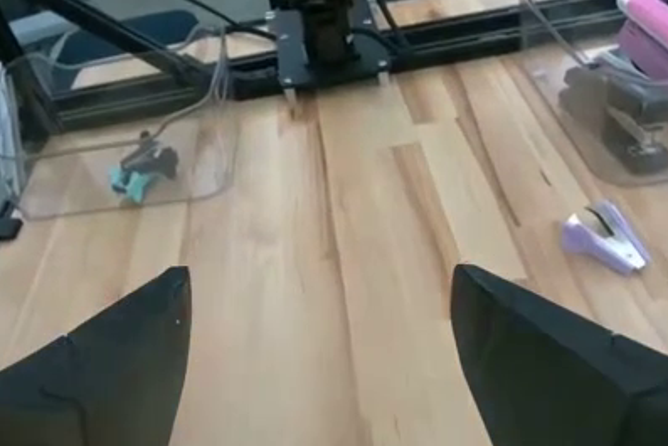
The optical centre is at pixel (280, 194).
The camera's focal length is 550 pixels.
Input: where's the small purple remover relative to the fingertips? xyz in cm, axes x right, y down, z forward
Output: (23.4, 2.1, 27.7)
